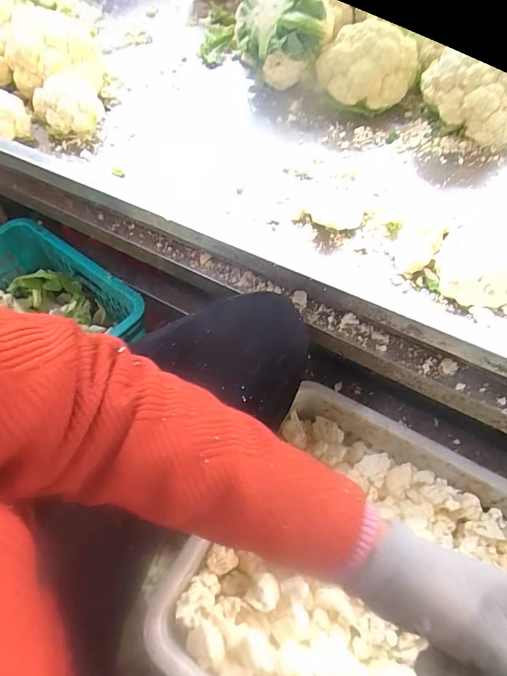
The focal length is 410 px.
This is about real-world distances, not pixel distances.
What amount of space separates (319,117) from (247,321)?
0.531 m

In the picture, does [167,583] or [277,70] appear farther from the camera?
[277,70]

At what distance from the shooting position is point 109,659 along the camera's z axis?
30.5 cm

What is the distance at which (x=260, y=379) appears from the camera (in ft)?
1.327

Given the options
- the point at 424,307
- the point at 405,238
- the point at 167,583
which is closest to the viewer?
the point at 167,583

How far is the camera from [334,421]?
0.591 m

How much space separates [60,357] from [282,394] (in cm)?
25.4

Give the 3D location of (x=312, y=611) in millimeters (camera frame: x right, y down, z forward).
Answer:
(64, 297, 449)

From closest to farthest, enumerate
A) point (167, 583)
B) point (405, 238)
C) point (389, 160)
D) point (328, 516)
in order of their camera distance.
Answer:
point (328, 516), point (167, 583), point (405, 238), point (389, 160)

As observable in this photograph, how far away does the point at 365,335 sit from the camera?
0.482m

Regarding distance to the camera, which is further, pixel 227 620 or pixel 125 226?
pixel 125 226

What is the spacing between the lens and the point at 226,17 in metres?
0.939

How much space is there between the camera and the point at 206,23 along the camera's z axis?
95.4 cm

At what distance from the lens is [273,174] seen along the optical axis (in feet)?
2.204

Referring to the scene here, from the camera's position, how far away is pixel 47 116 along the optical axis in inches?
27.44

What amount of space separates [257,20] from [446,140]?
15.23 inches

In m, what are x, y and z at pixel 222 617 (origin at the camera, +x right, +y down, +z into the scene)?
(-0.034, 0.306, 0.452)

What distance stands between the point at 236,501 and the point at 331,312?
29.8 cm

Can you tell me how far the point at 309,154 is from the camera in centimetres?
70.8

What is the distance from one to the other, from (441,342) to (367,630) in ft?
1.036

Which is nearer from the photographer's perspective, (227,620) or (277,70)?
(227,620)

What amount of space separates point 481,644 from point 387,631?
260 millimetres

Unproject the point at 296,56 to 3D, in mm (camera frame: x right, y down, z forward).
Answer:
(78, -505, 740)
